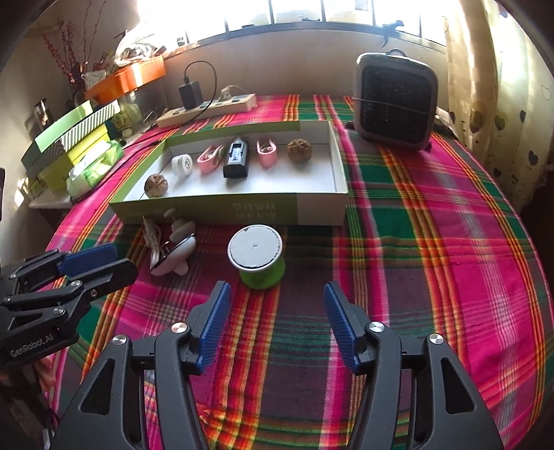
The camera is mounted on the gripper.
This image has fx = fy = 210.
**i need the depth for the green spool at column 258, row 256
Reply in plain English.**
About 0.124m from the camera.

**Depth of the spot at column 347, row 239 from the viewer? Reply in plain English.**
0.162m.

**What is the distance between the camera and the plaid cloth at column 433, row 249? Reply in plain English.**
Its depth is about 0.143m.

